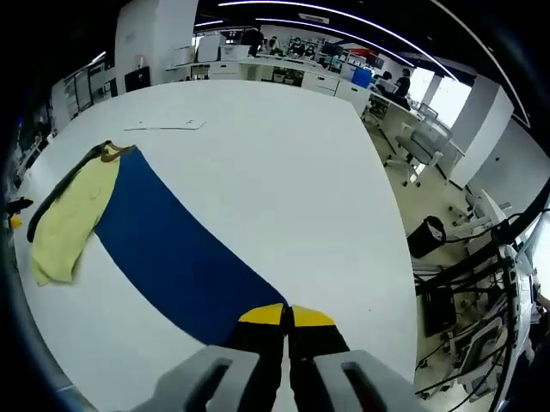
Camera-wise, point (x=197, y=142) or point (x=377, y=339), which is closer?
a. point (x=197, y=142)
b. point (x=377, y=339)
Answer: b
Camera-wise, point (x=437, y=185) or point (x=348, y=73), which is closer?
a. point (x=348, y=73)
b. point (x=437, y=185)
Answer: a
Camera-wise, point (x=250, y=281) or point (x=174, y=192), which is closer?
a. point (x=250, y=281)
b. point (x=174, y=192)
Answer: a
